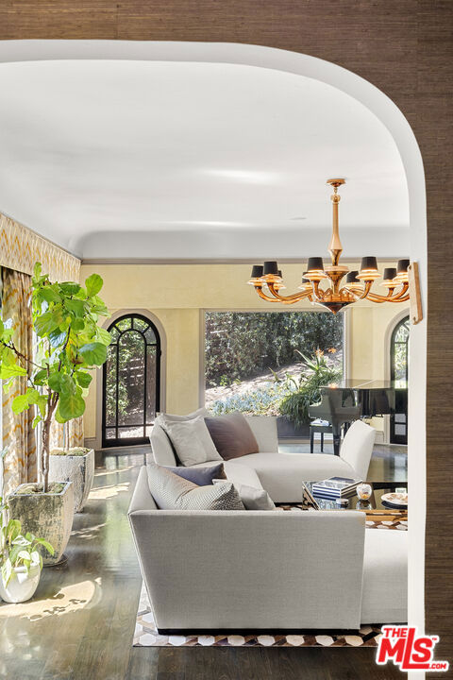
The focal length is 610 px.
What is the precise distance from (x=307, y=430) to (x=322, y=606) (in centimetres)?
556

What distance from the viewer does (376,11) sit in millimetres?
1610

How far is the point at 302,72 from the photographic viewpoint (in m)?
1.72

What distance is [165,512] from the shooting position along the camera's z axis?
3074 millimetres

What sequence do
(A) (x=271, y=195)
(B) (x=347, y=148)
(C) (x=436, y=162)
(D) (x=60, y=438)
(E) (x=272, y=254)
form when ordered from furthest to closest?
(E) (x=272, y=254), (D) (x=60, y=438), (A) (x=271, y=195), (B) (x=347, y=148), (C) (x=436, y=162)

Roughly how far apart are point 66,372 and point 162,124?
5.75 ft

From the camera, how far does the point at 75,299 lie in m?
4.11

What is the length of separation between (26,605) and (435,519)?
2813mm

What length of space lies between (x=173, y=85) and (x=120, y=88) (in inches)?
10.7

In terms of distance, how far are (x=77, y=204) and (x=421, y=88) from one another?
4758 millimetres

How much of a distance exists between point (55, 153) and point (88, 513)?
9.90 feet

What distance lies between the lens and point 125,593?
3.73m

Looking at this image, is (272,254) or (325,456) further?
(272,254)

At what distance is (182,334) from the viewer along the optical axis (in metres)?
8.44

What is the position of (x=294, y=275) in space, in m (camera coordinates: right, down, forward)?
(0.88, -0.83, 7.84)

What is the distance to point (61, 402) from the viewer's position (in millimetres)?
4043

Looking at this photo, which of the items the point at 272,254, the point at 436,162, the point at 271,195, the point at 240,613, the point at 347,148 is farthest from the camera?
the point at 272,254

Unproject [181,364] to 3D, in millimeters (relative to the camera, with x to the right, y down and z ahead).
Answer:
(-615, 330, 8398)

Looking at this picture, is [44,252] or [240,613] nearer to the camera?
[240,613]

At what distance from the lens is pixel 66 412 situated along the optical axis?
13.2 feet

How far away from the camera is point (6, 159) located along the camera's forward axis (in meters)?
4.40

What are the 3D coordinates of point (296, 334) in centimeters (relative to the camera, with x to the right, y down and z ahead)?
(99, -7, 862)

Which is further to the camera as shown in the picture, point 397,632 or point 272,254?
point 272,254
